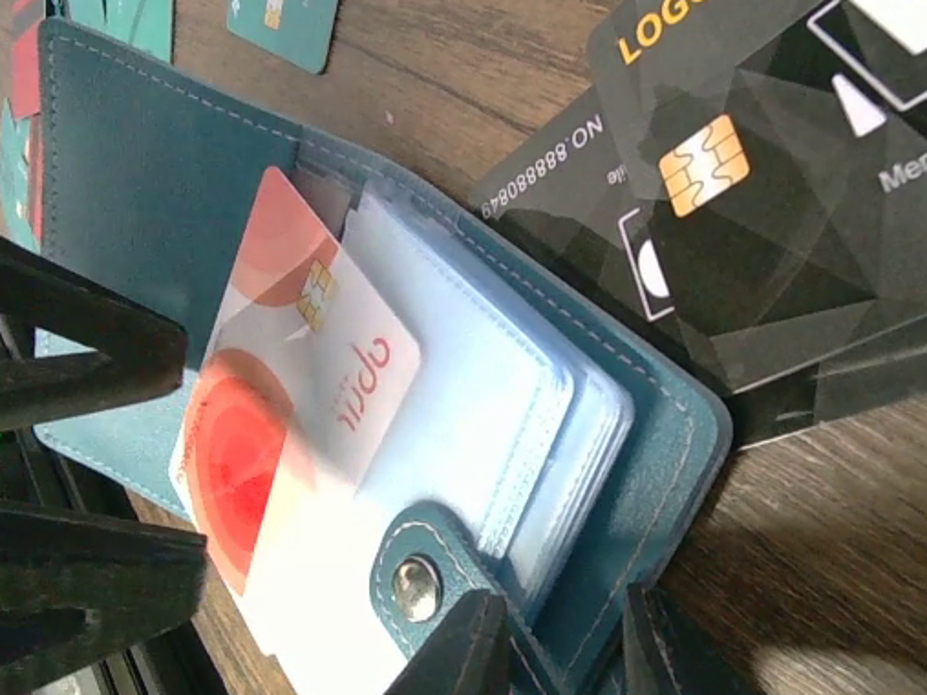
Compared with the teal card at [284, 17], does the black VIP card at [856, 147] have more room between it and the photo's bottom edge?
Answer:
no
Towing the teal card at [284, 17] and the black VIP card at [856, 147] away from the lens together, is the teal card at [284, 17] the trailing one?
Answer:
no
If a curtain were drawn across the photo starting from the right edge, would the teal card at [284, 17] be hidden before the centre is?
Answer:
no
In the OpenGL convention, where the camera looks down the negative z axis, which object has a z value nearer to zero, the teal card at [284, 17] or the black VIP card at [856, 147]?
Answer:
the black VIP card
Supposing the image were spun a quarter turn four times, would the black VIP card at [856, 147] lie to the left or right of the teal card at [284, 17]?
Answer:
right
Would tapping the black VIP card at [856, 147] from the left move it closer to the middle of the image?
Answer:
no
